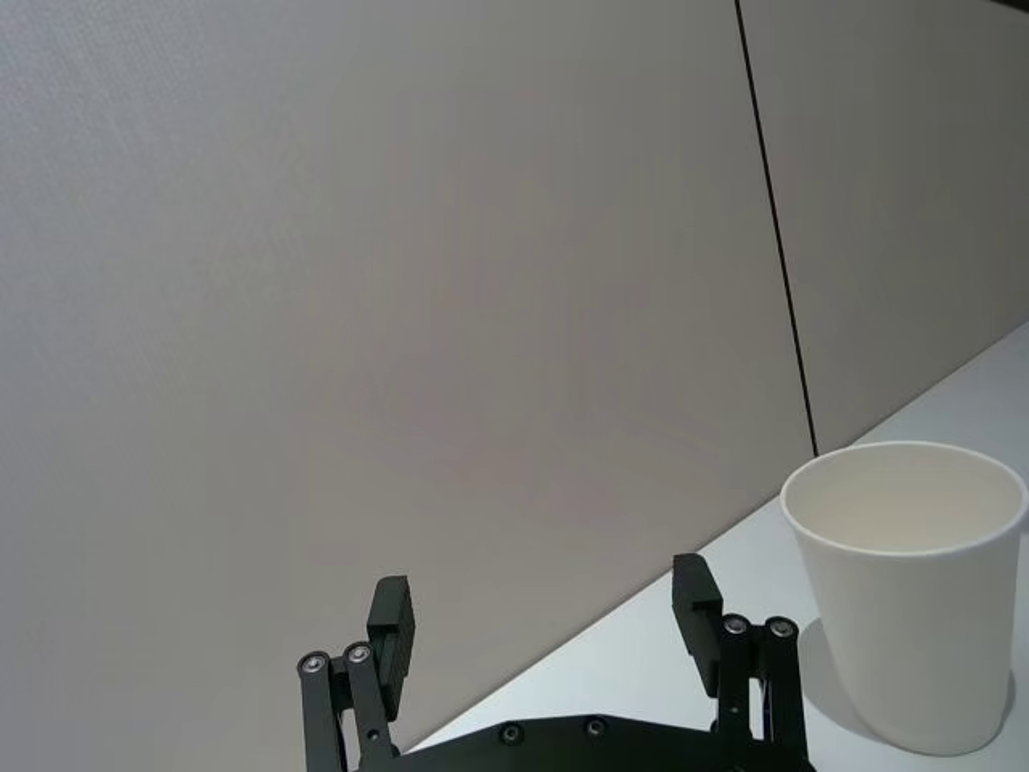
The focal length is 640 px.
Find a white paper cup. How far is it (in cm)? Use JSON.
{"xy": [909, 597], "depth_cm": 23.7}
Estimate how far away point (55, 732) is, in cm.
26.2
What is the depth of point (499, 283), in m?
0.344
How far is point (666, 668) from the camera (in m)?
0.356
